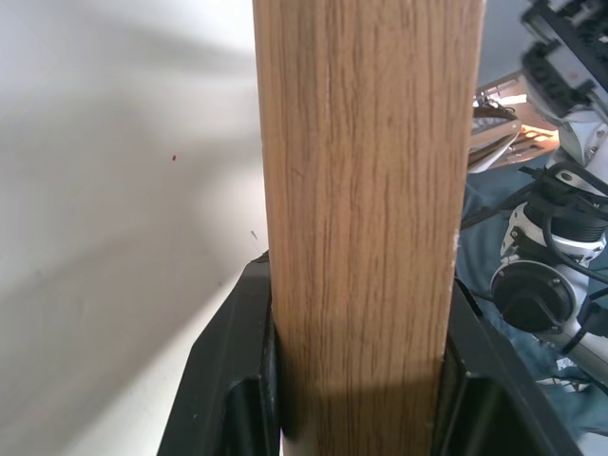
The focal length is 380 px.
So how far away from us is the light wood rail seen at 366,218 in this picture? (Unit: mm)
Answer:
57mm
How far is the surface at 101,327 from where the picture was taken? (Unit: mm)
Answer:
158mm
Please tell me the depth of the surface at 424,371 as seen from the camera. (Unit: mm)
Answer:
62mm
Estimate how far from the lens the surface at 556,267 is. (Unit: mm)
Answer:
298mm
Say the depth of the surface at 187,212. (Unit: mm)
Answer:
222mm
